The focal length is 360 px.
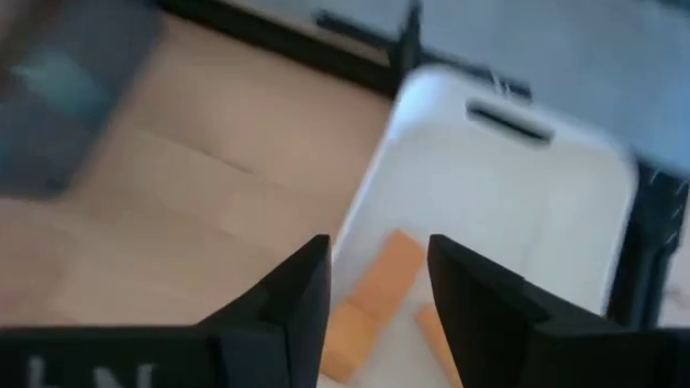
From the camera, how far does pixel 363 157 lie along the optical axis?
278mm

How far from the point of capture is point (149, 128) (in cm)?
27.1

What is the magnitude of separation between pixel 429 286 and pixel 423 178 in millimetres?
79

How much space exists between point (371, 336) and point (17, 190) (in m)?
0.27

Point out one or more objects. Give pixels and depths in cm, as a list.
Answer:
- white bin (510, 207): 26.6 cm

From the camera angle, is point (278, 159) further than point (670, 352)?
Yes

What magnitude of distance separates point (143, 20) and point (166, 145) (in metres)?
0.11

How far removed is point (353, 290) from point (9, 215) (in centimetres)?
25.2

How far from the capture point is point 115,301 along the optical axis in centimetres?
24.2

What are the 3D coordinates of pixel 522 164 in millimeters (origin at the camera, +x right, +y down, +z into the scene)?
(134, -22, 267)

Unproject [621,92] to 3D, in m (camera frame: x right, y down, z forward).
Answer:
(0.244, -0.089, 0.310)

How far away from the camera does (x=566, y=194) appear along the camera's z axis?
0.26m

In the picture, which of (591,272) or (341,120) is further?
(341,120)

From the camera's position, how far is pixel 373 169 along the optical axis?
0.27 metres

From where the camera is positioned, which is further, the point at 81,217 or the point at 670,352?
the point at 81,217

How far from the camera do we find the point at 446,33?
30.5cm

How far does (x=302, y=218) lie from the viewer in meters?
0.26

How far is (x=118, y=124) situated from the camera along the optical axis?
0.887 feet
